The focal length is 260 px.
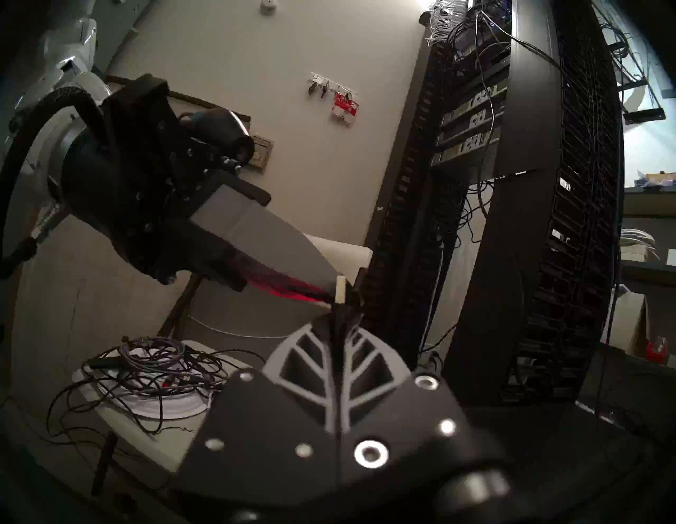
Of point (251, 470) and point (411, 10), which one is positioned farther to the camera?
point (411, 10)

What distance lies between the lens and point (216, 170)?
0.408 ft

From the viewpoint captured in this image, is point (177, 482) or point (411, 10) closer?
point (177, 482)

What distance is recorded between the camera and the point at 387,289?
1034 millimetres

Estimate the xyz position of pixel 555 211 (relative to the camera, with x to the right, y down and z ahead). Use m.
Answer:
(0.365, -0.073, 0.375)

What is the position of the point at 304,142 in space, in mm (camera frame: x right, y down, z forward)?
(-123, -463, 1029)

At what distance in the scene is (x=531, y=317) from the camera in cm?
38.0

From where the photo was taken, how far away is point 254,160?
0.967 meters

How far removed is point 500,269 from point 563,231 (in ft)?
0.413

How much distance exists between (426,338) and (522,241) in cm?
95.4

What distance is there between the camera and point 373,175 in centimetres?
112.3

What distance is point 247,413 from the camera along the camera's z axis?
0.061 meters

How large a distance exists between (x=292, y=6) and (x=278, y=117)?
55.3 cm

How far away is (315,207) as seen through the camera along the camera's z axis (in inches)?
41.95

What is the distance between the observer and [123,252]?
112 mm

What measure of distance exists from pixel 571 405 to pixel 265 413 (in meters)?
0.623

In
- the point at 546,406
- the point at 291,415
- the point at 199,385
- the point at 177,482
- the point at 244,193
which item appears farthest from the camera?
the point at 199,385

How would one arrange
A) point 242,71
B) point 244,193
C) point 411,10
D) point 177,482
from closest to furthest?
point 177,482 < point 244,193 < point 242,71 < point 411,10

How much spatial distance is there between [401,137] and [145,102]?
1.130 meters

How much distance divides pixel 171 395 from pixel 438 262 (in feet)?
3.390

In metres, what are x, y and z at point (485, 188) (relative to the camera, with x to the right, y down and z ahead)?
(0.649, -0.291, 1.052)

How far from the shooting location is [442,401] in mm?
65

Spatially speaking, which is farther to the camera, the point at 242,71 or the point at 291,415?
the point at 242,71
